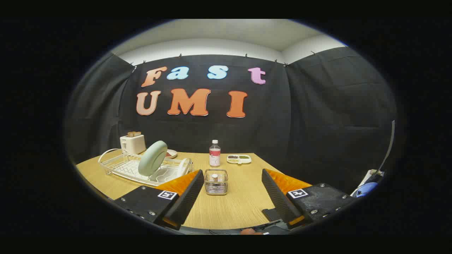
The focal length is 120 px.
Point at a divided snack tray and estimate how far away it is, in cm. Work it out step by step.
Pixel: (239, 158)
Edge pixels: (226, 159), (251, 159)
Span in the image = 251 - 226 = 25 px
Actual span ~ 15.4 cm
Depth = focal length * actual span / span in the image = 120 * 15.4 / 25 = 73.9 cm
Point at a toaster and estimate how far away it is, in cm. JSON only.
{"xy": [133, 142], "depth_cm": 56.6}
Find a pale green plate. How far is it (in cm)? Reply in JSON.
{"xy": [152, 158], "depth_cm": 29.2}
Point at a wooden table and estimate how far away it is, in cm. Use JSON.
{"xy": [240, 201], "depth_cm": 29.8}
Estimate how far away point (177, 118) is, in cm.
87.5
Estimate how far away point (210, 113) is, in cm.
90.0
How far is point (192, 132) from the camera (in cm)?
88.5
